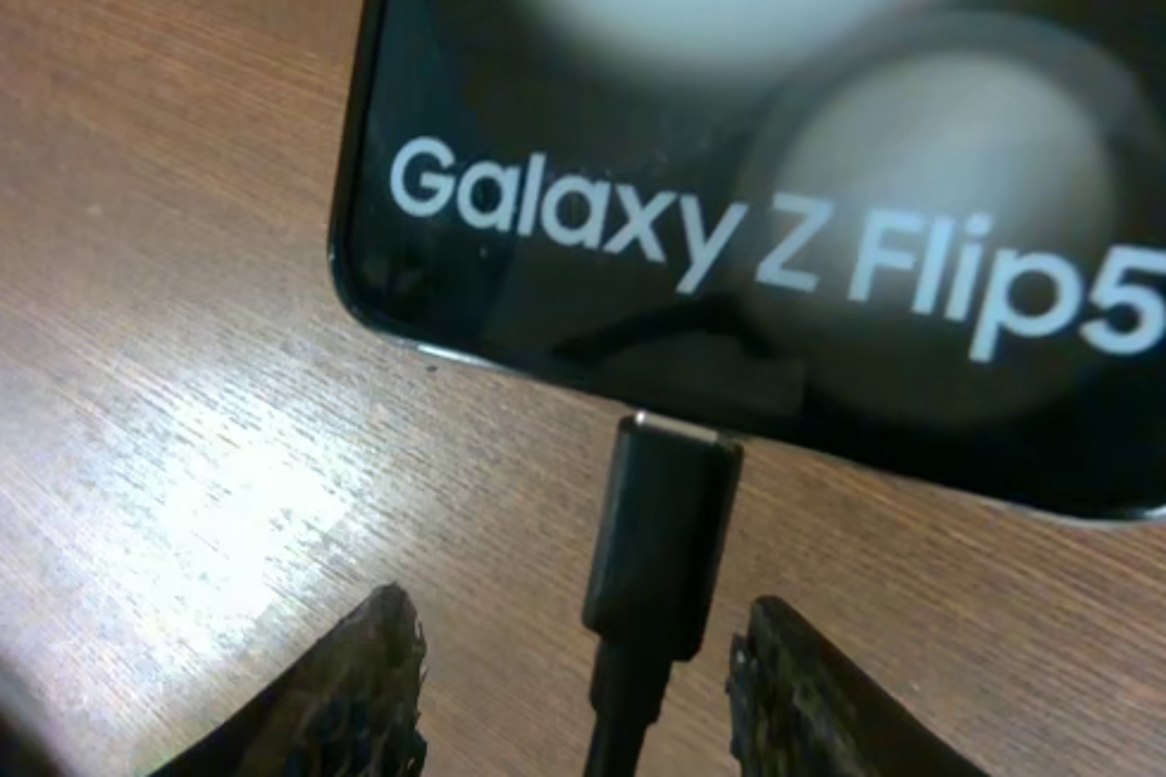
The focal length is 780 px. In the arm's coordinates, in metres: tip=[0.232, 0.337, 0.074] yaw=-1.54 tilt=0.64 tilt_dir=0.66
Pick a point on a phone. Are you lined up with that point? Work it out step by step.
Phone: pixel (854, 189)
Going straight down, the gripper lands at: (740, 530)
Gap right in the picture: about 0.035 m
Gap up in the picture: about 0.043 m
Picture right, in the arm's axes = (cos(yaw), sin(yaw)) = (cos(-1.54), sin(-1.54)) = (0.031, -1.000)
Picture up, in the arm's axes = (-sin(yaw), cos(yaw)) = (1.000, 0.031)
Move = gap right * picture right + gap up * picture up = 0.035 * (0.031, -1.000) + 0.043 * (1.000, 0.031) = (0.044, -0.034) m
Goal = tip + move = (0.232, 0.337) + (0.044, -0.034) = (0.276, 0.303) m
Distance to move = sqrt(0.044^2 + (-0.034)^2) = 0.056 m
Lined up (within 0.02 m)? 0.056 >= 0.02, so no
